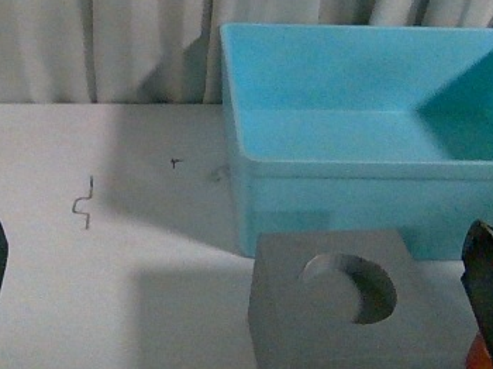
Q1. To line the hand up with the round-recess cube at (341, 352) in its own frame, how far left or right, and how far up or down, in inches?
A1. right 2.8 in and down 6.3 in

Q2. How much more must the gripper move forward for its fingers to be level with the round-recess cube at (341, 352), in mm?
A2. 92 mm

